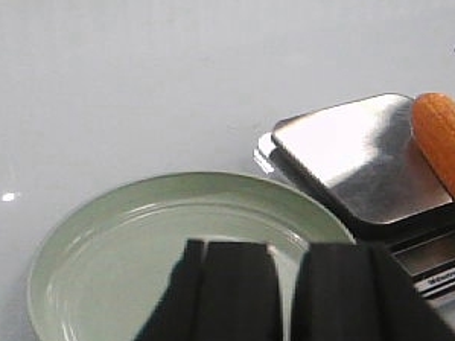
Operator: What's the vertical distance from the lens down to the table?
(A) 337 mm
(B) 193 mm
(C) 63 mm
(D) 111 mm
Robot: A
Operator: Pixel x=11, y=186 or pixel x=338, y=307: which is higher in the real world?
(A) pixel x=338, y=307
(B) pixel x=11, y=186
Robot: A
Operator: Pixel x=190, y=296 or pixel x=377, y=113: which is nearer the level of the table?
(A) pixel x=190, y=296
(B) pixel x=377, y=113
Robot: B
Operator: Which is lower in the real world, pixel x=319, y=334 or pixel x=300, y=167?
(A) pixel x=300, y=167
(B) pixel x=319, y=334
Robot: A
